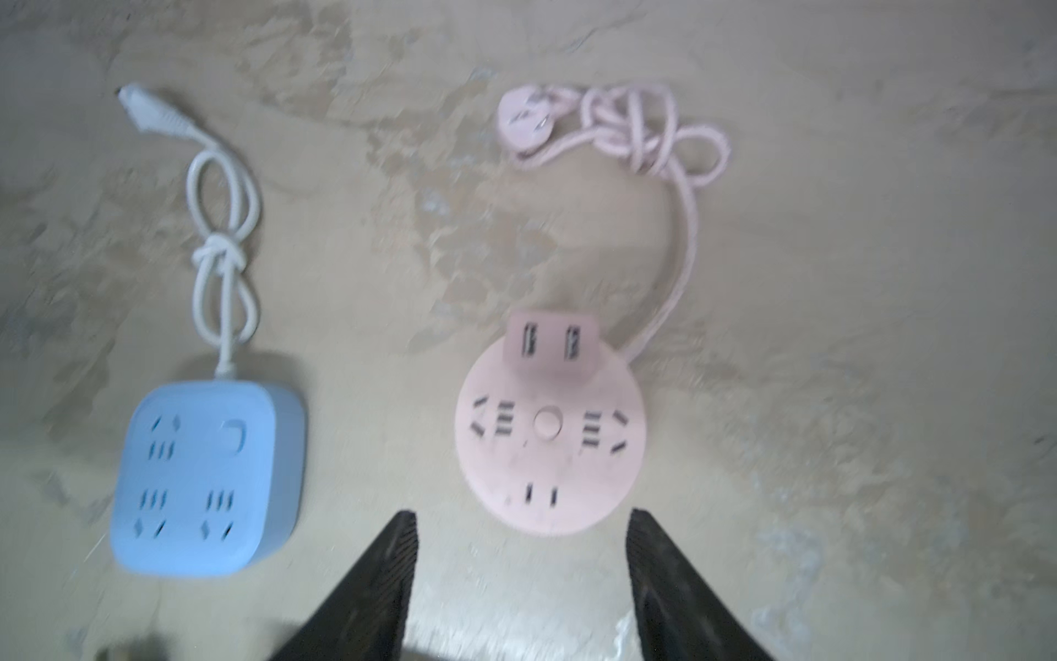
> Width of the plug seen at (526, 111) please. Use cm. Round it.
roughly 3 centimeters
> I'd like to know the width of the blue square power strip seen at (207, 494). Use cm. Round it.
roughly 10 centimeters
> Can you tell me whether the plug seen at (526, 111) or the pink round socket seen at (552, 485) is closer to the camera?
the pink round socket
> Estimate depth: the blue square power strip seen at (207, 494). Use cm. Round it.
roughly 21 centimeters
